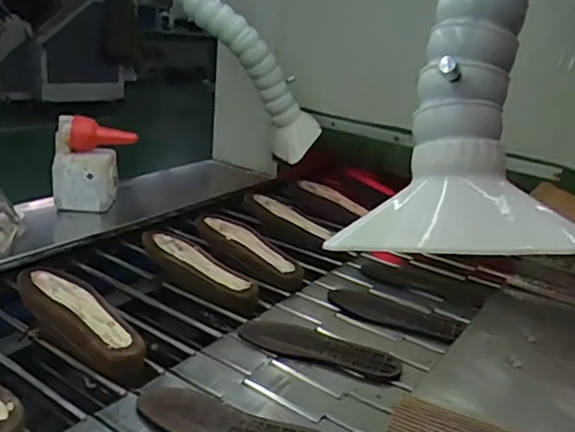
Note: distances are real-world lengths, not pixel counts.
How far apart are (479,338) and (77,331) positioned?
0.608 meters

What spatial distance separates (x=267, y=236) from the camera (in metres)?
1.322

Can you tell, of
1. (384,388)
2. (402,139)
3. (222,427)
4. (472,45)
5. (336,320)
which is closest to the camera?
(472,45)

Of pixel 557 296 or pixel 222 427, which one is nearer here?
pixel 222 427

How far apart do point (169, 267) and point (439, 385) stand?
523 millimetres

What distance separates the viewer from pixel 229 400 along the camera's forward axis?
762 mm

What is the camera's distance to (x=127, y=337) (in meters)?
0.819

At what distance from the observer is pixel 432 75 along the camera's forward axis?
1.506 feet

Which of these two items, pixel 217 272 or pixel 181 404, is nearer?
pixel 181 404

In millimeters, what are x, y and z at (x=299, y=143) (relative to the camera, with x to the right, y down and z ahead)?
(27, -171, 1348)

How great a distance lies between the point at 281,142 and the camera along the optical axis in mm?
1348

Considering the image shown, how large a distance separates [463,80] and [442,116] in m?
0.033

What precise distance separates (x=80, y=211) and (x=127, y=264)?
0.212 metres

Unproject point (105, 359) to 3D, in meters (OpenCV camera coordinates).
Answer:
(-0.248, 0.195, 0.784)

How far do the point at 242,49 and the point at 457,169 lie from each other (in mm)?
901

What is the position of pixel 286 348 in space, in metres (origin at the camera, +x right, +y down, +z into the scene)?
(-0.002, 0.206, 0.895)

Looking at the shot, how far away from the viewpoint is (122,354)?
2.578ft

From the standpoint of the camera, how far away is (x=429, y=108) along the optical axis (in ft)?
1.552

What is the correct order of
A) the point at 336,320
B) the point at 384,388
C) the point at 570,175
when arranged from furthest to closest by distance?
the point at 570,175 > the point at 336,320 > the point at 384,388

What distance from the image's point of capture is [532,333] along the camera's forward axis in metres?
0.940

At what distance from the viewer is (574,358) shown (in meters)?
0.892

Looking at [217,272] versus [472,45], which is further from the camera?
[217,272]

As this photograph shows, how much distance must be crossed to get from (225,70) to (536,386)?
0.976 metres
